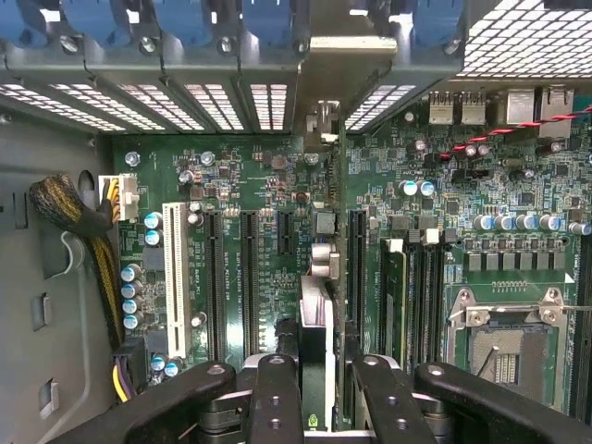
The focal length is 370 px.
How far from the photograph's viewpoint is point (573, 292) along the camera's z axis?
22.2cm

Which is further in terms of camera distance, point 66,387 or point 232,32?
point 66,387

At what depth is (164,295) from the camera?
0.209 m

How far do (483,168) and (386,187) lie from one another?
0.193 feet

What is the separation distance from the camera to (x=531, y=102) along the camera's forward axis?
0.182m

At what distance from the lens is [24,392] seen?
14.0 cm

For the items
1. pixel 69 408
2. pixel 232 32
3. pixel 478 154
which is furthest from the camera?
pixel 478 154

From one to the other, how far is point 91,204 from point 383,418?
6.98 inches

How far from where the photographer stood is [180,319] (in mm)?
199

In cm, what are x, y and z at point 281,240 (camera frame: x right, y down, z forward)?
(-0.7, 0.7, 20.2)

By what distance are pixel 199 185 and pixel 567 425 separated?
0.183 meters

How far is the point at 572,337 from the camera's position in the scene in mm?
225

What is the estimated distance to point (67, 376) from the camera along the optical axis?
16.8 cm

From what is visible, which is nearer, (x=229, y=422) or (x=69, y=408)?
(x=229, y=422)

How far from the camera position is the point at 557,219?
0.208 meters

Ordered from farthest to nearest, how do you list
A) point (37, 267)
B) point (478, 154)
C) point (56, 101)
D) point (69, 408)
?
1. point (478, 154)
2. point (69, 408)
3. point (37, 267)
4. point (56, 101)

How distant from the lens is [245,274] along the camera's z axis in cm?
21.1

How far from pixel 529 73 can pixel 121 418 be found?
0.205 meters

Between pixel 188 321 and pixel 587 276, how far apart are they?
0.782ft

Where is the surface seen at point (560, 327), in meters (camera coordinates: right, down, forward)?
(0.164, 0.063, 0.222)

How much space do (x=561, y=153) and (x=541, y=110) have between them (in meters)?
0.050

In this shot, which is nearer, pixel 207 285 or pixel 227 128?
pixel 227 128

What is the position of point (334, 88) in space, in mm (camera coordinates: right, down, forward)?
(13, -47, 123)
